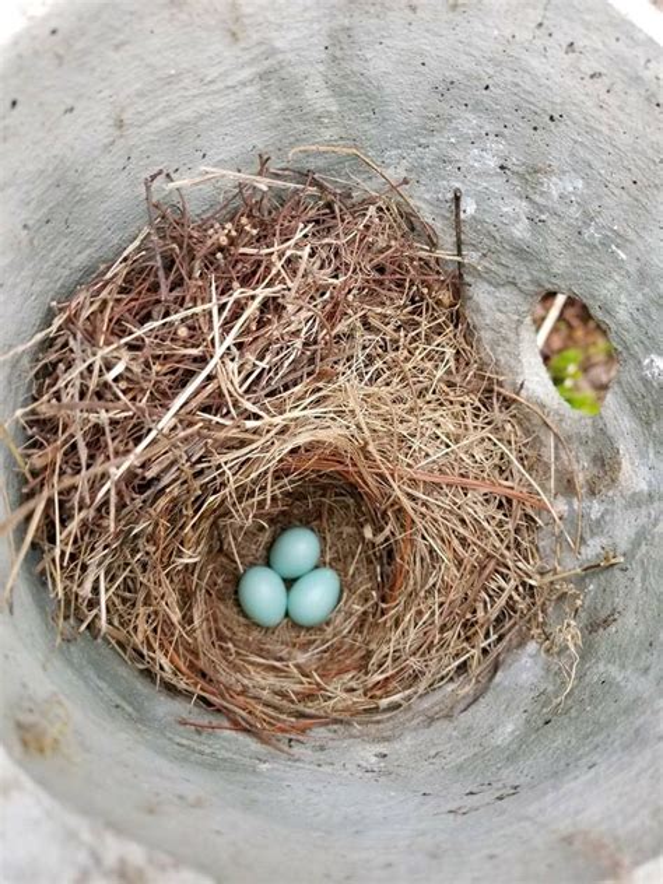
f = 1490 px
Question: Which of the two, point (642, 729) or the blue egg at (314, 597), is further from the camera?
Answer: The blue egg at (314, 597)

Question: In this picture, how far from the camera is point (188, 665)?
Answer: 47.2 cm

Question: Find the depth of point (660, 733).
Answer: 41.0 cm

